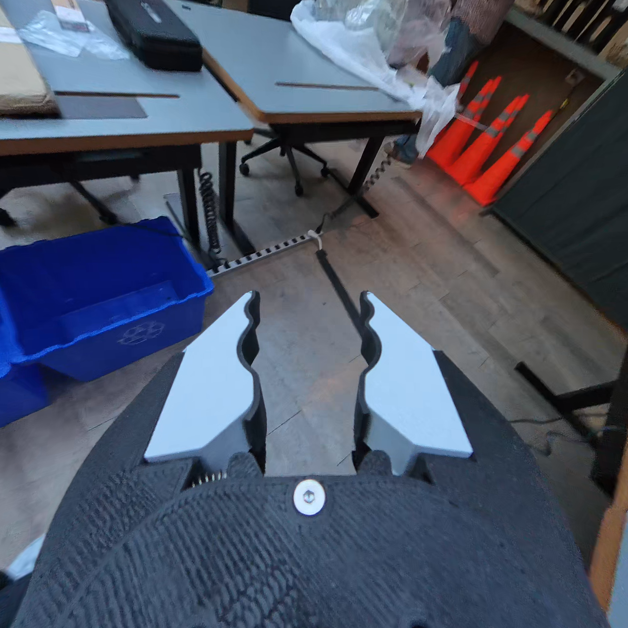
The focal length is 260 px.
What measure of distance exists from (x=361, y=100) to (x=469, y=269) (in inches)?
57.18

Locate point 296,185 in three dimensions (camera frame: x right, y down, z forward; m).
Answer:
(-0.117, -0.859, 1.758)

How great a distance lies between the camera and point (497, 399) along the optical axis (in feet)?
4.695

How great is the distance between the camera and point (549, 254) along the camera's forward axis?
229.4cm

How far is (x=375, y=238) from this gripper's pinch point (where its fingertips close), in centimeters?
181.7

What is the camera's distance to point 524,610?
3.8 cm

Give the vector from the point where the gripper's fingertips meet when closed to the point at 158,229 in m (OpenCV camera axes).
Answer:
(-0.589, -0.307, 0.846)

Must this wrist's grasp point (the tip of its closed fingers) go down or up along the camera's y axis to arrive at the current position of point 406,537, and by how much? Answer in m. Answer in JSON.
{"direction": "down", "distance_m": 0.051}

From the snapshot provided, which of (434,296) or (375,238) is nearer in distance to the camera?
(434,296)

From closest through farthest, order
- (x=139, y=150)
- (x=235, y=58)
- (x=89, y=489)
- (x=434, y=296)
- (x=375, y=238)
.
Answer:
(x=89, y=489), (x=139, y=150), (x=235, y=58), (x=434, y=296), (x=375, y=238)

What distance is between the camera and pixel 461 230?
7.346 feet

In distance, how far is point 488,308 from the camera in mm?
1806

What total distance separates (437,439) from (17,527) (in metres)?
1.216

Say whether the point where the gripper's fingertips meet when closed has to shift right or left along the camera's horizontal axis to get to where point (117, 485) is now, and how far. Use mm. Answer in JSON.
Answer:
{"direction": "left", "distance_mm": 40}

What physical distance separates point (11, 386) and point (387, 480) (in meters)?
1.057

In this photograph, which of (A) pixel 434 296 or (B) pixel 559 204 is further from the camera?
(B) pixel 559 204

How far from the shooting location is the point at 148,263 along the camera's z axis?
1.085 meters

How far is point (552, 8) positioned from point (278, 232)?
3.287 m

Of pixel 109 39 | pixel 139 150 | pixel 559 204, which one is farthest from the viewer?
pixel 559 204

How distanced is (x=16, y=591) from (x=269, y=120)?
1.185 metres

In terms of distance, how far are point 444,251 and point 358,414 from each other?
7.272 ft

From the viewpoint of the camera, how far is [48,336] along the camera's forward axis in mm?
852

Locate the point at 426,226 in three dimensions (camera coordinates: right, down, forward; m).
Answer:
(0.899, -0.698, 2.109)

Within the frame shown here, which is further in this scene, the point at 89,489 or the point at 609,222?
the point at 609,222

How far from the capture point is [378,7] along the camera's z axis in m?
1.088

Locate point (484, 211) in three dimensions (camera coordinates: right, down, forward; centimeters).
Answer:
(162.0, -97.7, 250.2)

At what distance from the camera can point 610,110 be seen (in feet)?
5.678
